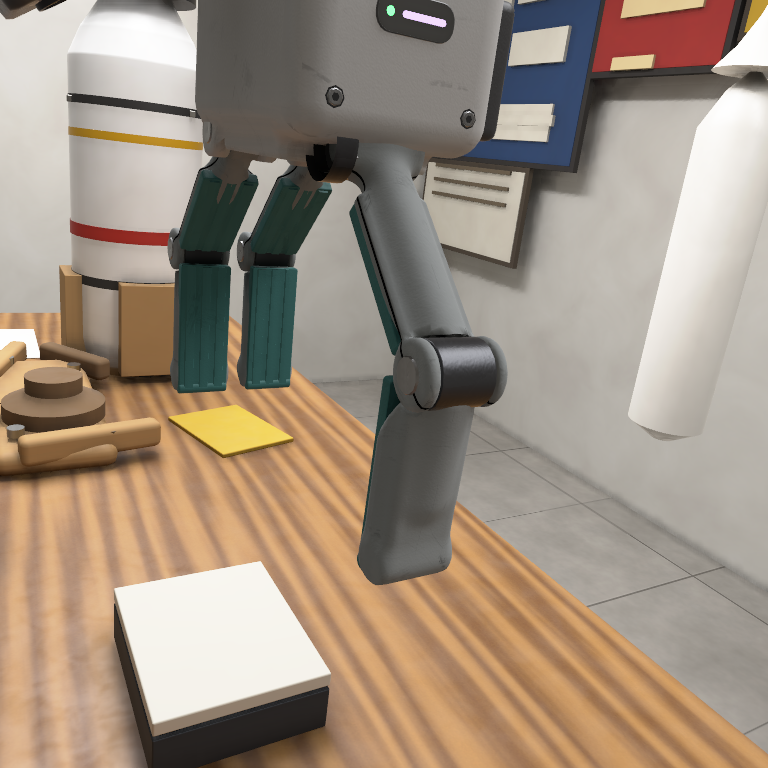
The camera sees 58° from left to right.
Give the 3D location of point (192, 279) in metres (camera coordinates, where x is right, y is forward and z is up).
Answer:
(-0.068, 0.244, 0.037)

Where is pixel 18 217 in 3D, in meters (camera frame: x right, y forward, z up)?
(-1.735, 3.280, 0.790)

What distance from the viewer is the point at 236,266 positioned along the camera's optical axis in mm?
3869

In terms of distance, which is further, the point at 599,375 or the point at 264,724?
the point at 599,375

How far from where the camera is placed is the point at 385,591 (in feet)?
3.223

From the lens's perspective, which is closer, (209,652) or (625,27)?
(209,652)

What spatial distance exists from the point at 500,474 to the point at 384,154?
3.293m

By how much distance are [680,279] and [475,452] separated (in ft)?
6.925

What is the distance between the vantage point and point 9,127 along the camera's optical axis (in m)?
3.148

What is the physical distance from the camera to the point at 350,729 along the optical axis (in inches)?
29.09

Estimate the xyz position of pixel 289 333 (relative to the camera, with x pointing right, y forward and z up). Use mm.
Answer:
(-37, 270, 20)

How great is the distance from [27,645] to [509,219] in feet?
10.425

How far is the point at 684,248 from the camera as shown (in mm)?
1557

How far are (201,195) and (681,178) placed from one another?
119.28 inches

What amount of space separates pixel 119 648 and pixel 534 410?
10.217ft

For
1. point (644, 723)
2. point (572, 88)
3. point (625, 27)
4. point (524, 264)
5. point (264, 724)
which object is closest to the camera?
point (264, 724)

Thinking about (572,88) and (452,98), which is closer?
(452,98)

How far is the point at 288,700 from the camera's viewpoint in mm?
701

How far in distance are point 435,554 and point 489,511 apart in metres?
2.903

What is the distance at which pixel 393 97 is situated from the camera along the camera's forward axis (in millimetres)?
149

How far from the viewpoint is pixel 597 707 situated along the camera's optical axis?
32.01 inches

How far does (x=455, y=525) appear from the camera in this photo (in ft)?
3.898

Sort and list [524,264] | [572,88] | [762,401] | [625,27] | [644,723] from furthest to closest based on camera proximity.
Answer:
[524,264] → [572,88] → [625,27] → [762,401] → [644,723]
